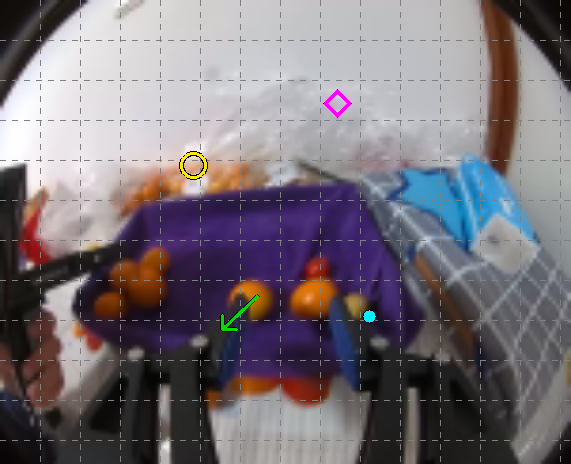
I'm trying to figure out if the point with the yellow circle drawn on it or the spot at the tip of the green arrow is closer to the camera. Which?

The spot at the tip of the green arrow

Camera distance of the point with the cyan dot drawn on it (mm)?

About 158 millimetres

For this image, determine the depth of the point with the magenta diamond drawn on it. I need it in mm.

About 328 millimetres

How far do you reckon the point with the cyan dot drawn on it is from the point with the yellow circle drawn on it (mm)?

About 387 millimetres

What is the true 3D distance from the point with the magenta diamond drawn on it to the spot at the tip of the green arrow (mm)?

About 391 millimetres

